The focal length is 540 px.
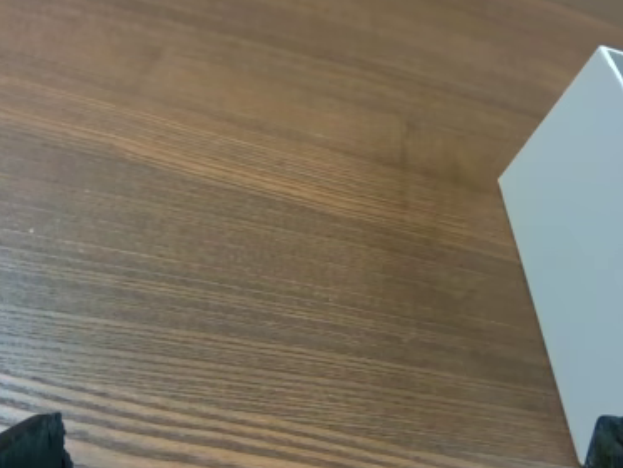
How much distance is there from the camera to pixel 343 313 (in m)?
0.257

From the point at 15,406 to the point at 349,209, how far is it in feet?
0.595

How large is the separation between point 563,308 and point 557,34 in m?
0.361

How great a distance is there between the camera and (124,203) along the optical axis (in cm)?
26.3

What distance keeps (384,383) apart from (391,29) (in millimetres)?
307

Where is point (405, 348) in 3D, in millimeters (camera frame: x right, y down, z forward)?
(44, 54, 254)

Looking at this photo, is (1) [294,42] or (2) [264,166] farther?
(1) [294,42]

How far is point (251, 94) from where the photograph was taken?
13.36 inches

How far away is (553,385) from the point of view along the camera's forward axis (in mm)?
263

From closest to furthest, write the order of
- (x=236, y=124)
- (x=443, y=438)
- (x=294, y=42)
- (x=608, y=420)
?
(x=608, y=420) → (x=443, y=438) → (x=236, y=124) → (x=294, y=42)

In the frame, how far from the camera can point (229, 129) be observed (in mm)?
315

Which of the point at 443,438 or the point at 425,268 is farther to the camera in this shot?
the point at 425,268

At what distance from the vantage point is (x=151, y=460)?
196 millimetres

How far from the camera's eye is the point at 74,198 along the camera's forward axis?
25.8cm

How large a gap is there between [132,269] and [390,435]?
0.435ft

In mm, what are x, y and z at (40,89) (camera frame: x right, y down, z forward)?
(-144, -77, 295)

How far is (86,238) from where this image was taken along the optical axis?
24.6 centimetres

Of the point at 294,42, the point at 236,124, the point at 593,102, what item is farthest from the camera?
the point at 294,42

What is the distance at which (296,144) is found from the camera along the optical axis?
32.2cm

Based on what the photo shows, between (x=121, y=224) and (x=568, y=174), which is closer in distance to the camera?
(x=121, y=224)

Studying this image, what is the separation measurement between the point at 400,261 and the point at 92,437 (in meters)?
0.166

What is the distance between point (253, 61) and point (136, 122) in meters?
0.099

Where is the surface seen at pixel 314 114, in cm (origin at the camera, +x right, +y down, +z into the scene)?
(0.2, -7.5, 34.5)
